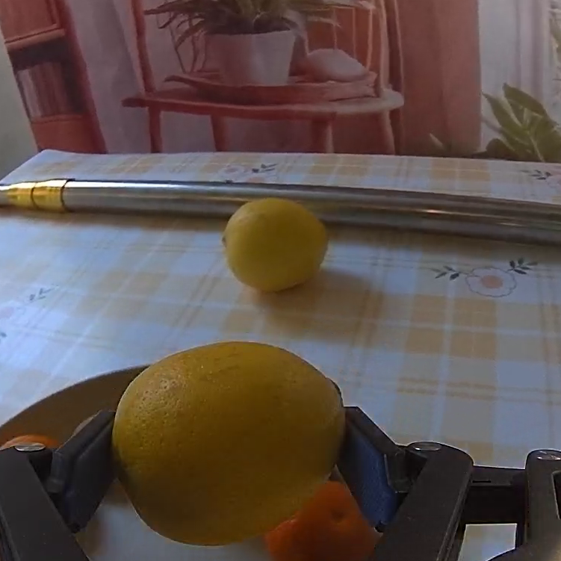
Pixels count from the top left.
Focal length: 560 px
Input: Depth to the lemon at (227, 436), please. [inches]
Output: Roughly 4.3in.
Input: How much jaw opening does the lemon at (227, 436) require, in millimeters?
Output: Roughly 51mm.
